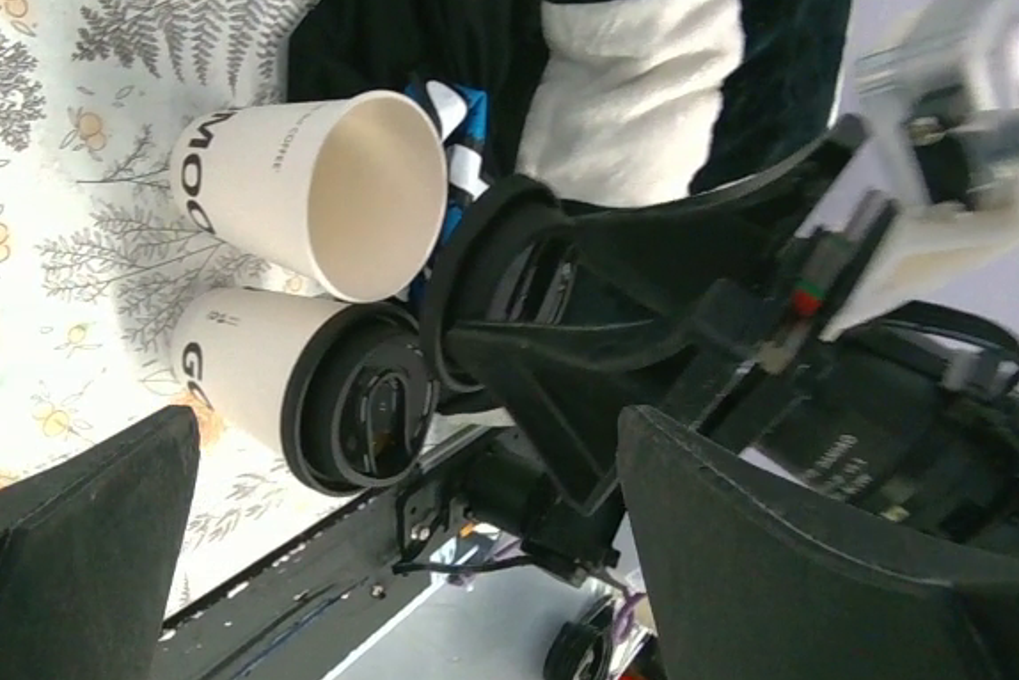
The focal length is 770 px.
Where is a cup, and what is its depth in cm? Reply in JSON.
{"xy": [343, 201], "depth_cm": 37.2}
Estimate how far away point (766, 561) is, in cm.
8.7
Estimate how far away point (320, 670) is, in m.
0.542
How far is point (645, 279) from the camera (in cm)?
29.7
